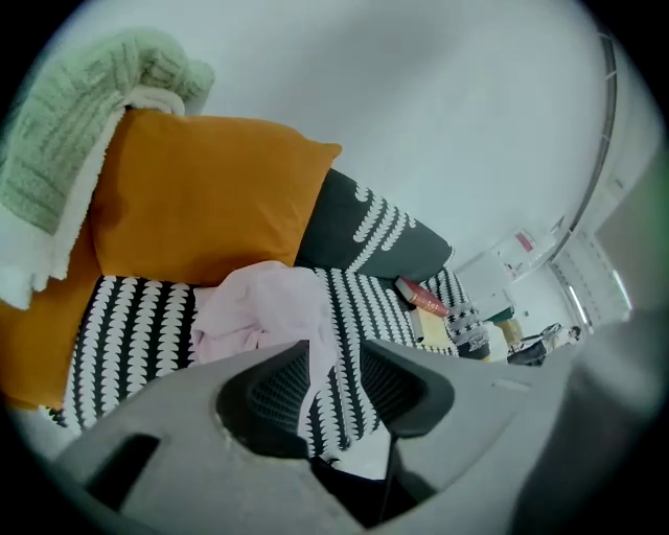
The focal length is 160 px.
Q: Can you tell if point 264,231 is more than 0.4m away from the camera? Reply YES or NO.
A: NO.
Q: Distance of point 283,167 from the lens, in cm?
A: 23.6cm or so.
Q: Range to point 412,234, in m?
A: Looks like 0.610m.
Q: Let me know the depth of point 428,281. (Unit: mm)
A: 897mm, roughly.
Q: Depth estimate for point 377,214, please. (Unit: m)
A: The depth is 0.501m.
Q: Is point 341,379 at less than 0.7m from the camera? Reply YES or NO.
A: YES.
